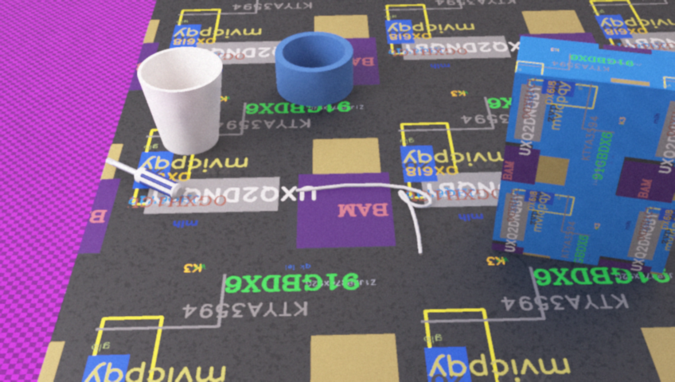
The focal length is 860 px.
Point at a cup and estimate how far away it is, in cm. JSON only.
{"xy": [186, 108], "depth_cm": 90.3}
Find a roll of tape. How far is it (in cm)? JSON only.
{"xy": [314, 79], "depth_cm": 99.9}
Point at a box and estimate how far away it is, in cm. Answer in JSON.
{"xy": [590, 156], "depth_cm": 73.4}
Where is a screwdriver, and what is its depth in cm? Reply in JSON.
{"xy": [151, 180], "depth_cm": 89.5}
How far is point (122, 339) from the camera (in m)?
0.751
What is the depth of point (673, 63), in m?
0.706
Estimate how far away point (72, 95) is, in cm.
229.6
